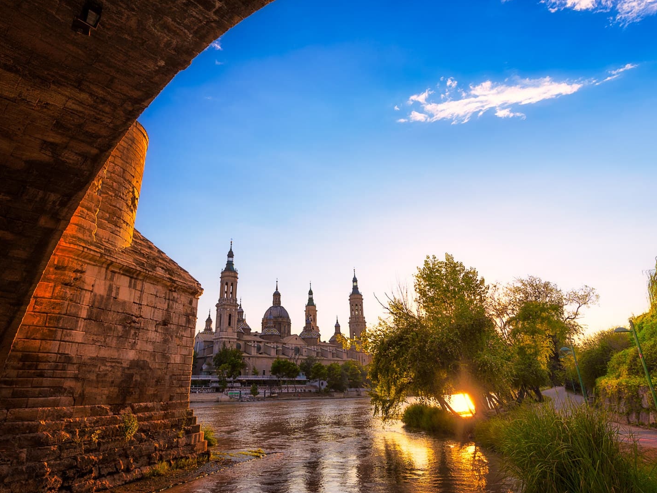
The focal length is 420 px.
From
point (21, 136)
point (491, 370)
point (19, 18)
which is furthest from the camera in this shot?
point (491, 370)

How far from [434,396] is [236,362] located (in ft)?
168

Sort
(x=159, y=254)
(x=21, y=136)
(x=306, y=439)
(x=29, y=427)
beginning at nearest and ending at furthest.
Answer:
1. (x=21, y=136)
2. (x=29, y=427)
3. (x=159, y=254)
4. (x=306, y=439)

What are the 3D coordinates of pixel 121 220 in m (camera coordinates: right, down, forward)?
(-4.96, -0.66, 10.20)

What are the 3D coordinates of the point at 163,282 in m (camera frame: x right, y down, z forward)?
(-4.11, 0.87, 10.70)

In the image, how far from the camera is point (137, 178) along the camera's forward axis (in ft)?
36.2

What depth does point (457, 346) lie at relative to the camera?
14.9m

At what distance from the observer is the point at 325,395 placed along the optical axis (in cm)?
7091

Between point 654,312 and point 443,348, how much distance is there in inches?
379

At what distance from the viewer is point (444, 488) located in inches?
355

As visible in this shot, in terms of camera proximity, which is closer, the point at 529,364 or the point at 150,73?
the point at 150,73

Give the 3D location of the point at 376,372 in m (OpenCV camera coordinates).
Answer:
(1.82, 4.66, 16.25)

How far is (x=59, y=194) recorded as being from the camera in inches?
204

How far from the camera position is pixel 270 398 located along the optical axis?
59.8 metres

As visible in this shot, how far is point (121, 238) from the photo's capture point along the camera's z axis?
10.1 meters

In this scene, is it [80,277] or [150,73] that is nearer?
[150,73]

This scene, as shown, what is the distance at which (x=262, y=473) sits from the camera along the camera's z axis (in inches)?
429

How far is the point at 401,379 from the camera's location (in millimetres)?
15955

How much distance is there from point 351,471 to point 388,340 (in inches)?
212

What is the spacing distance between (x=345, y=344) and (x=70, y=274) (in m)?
11.9

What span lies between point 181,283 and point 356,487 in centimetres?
638

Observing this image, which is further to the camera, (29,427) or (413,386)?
(413,386)

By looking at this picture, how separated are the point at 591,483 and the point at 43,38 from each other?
26.8 feet
